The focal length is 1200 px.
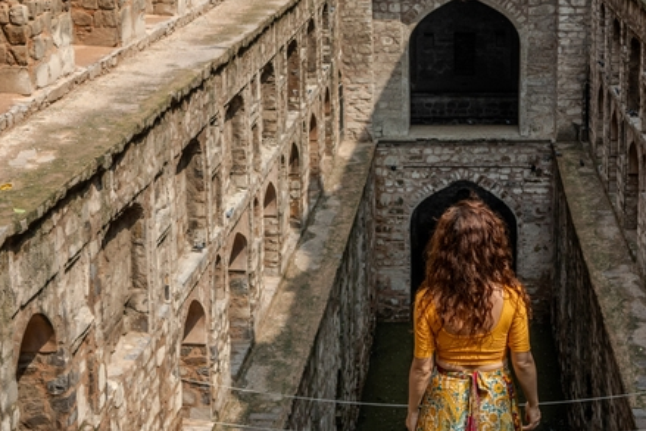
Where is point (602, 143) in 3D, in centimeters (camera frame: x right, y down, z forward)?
(412, -106, 1737)

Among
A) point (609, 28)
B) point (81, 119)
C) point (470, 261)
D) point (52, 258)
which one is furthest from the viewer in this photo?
point (609, 28)

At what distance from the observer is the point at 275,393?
1105 centimetres

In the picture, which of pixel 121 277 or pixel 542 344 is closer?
pixel 121 277

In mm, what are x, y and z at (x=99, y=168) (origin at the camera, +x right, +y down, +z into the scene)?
(-1343, -289, 7353)

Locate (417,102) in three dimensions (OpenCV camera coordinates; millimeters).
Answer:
(1624, -1953, 20523)

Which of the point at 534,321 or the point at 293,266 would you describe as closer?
the point at 293,266

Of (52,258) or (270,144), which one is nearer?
(52,258)

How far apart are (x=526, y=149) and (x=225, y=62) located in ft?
31.8

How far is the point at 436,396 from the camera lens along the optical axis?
156 inches

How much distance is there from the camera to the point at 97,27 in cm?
1009

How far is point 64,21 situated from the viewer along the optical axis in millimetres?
9042

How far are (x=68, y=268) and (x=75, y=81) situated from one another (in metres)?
2.33

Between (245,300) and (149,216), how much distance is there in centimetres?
351

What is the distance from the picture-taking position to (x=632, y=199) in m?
14.9

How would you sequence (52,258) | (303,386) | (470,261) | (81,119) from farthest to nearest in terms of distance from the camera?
(303,386), (81,119), (52,258), (470,261)

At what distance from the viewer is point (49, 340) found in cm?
717

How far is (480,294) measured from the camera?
12.6 feet

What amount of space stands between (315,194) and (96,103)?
8.42 metres

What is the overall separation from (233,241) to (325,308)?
1694mm

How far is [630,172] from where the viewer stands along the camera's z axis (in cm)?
1480

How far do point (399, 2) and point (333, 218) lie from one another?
15.8ft

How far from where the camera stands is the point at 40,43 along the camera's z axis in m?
8.46
